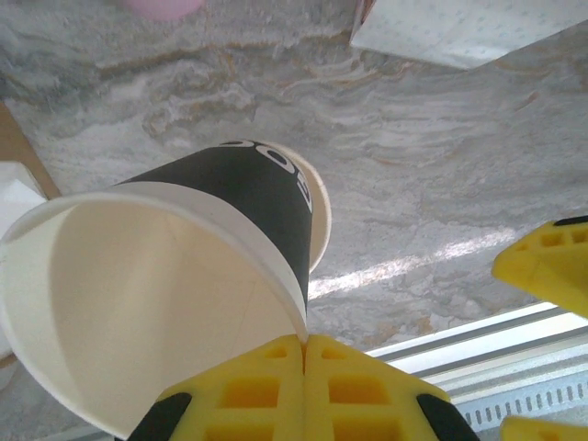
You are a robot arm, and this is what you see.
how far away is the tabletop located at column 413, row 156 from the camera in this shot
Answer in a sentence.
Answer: The tabletop located at column 413, row 156 is at a depth of 33.4 centimetres.
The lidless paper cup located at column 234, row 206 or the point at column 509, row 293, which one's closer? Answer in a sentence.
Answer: From the camera's viewpoint, the closer of the point at column 509, row 293 and the lidless paper cup located at column 234, row 206 is the lidless paper cup located at column 234, row 206.
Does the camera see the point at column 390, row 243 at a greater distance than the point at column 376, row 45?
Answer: Yes
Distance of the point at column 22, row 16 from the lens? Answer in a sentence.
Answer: Relative to the camera, the point at column 22, row 16 sits at a depth of 31.0 centimetres.
